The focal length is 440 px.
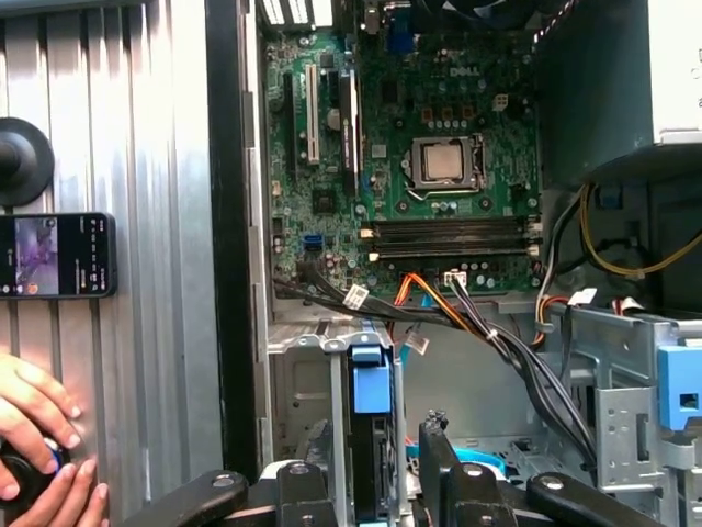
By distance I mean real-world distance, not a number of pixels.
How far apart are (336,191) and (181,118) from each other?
165mm

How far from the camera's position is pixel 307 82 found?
38.6 cm

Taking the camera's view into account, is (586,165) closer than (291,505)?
No

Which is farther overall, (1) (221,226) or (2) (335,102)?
(2) (335,102)

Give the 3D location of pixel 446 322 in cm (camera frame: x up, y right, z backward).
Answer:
(-4.2, 7.5, -34.0)

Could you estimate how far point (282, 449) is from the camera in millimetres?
403

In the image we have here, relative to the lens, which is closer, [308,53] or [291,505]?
[291,505]

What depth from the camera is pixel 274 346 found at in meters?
0.27

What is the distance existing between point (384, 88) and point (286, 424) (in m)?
0.32

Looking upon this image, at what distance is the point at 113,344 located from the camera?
1.342 ft

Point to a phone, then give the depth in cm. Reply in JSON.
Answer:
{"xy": [55, 256], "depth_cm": 39.7}

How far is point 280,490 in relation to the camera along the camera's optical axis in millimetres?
103

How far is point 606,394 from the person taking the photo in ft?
0.81

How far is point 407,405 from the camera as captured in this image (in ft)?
1.35

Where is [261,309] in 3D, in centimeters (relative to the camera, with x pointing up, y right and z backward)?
(-2.3, -5.0, -24.2)

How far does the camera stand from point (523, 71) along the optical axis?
39.2 centimetres

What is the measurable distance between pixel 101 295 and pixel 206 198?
13.1 centimetres

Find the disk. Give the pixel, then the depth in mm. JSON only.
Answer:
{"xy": [372, 396], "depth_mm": 253}

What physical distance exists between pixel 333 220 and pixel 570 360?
257 millimetres
